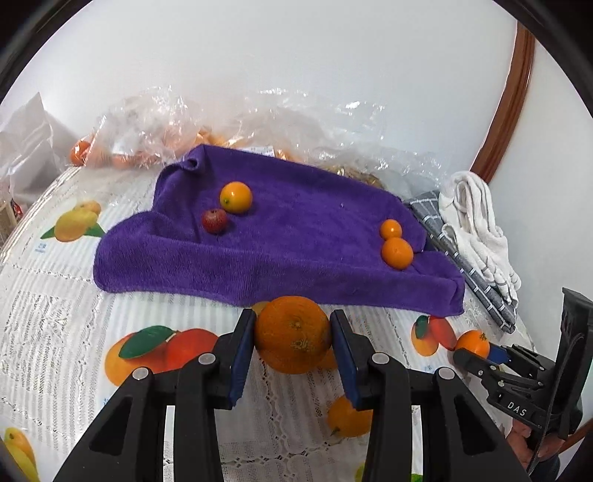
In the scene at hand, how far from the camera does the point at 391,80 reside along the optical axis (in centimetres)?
33.0

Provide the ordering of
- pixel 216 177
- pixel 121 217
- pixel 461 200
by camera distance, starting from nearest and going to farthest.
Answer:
pixel 121 217 → pixel 216 177 → pixel 461 200

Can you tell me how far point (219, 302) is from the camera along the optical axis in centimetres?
15.7

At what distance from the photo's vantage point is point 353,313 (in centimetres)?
18.9

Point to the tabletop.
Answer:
[56, 297]

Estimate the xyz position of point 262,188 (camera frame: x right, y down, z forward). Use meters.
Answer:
(-0.040, -0.090, 0.288)

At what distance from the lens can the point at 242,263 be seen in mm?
146

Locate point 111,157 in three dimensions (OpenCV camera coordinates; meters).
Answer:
(-0.245, -0.135, 0.212)

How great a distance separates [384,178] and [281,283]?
354 mm

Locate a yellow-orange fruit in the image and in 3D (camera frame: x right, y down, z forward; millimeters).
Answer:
(236, 197), at (-55, -59, 214)

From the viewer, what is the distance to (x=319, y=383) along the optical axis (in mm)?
135

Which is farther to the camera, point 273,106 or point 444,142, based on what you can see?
point 444,142

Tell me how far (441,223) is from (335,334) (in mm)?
392

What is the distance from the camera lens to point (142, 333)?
0.387ft

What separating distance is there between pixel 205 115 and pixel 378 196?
0.313 meters

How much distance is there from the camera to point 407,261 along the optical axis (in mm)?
241

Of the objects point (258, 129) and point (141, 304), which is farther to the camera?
point (258, 129)

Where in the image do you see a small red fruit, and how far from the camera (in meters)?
(214,221), 0.188 meters

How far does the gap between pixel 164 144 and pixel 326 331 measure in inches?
11.55

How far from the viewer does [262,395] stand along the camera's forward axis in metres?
0.119
